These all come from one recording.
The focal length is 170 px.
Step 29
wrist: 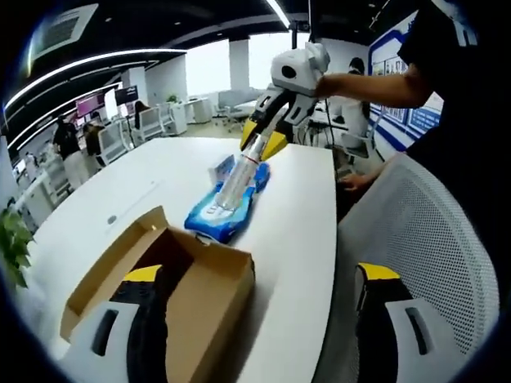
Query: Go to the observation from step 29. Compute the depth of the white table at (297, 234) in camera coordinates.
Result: ~35.2 cm
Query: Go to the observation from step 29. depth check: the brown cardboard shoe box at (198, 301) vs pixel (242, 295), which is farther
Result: the brown cardboard shoe box at (198, 301)
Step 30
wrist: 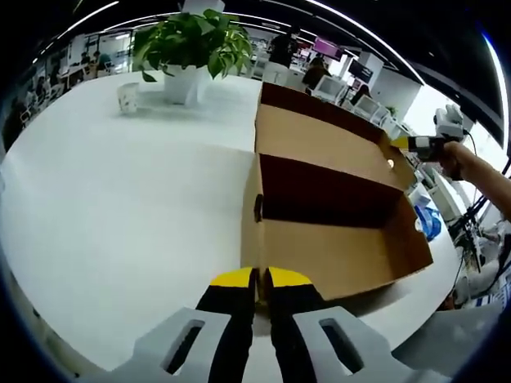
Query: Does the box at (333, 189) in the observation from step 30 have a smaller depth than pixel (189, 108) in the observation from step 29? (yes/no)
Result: yes
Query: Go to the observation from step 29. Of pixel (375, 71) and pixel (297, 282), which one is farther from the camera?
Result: pixel (375, 71)
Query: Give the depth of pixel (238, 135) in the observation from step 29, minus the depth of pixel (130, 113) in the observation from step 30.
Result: 298.2 cm
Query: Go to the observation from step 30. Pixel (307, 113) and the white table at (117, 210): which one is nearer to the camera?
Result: the white table at (117, 210)
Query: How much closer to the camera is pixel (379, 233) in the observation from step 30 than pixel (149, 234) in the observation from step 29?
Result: 5.3 cm
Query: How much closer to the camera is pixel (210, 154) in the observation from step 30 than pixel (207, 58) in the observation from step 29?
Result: 379.1 cm
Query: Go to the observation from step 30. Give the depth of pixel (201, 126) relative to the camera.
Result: ~37.8 cm
